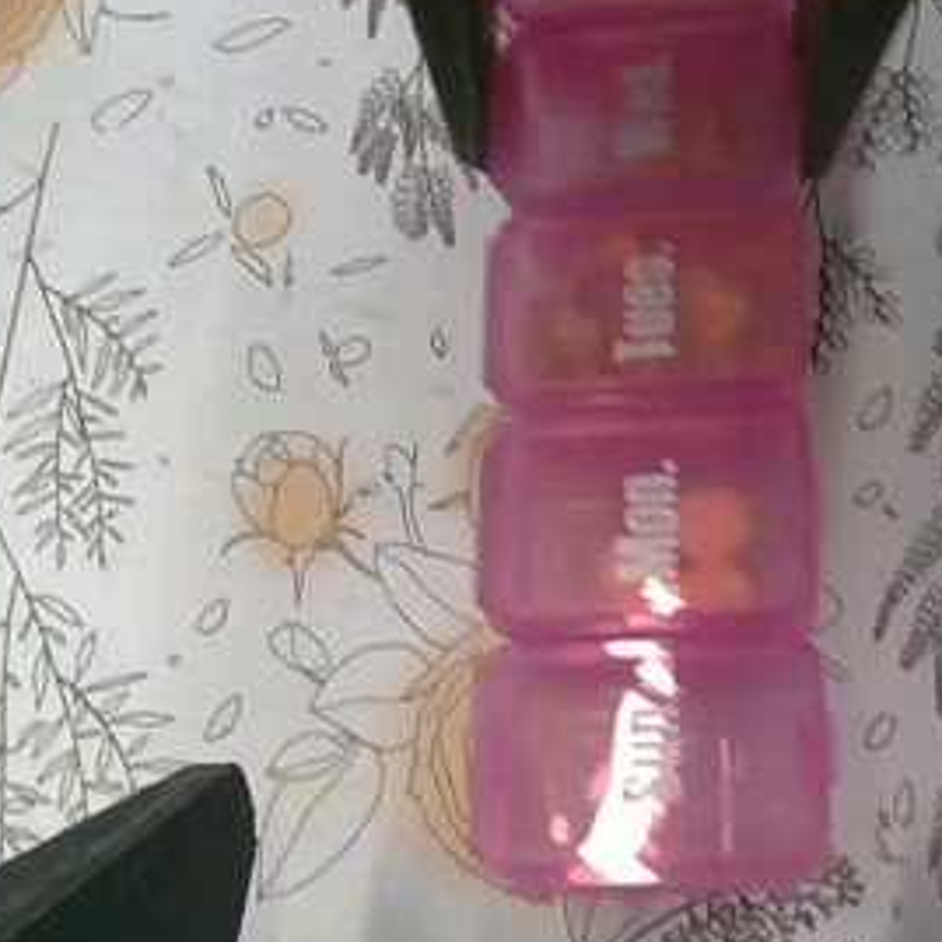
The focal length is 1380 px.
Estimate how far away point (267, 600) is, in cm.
20.1
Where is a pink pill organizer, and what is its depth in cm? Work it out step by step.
Location: (660, 295)
Endpoints: (489, 312), (814, 286)
Apparent size = sqrt((814 - 489)**2 + (312 - 286)**2) = 326 px
Actual size ~ 4.0 cm
Distance from the camera = focal length * actual size / apparent size = 1380 * 4.0 / 326 = 16.9 cm
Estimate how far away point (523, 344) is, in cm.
16.8
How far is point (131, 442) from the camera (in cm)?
20.9
